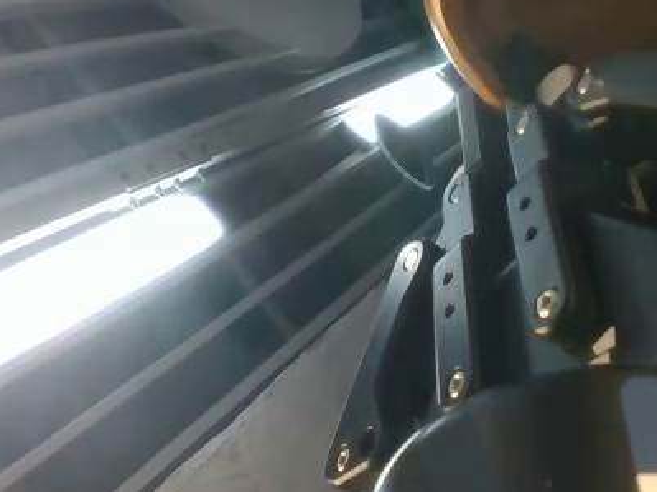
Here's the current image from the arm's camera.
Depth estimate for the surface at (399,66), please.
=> 397 centimeters
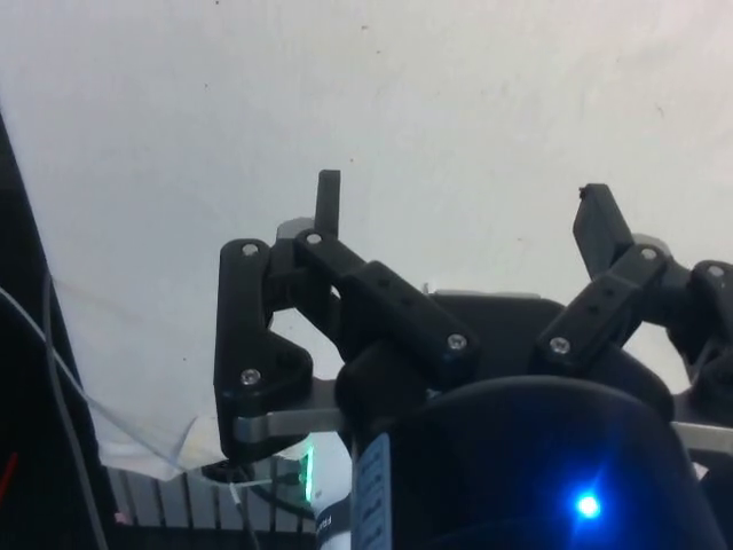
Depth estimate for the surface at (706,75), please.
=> 55 centimeters
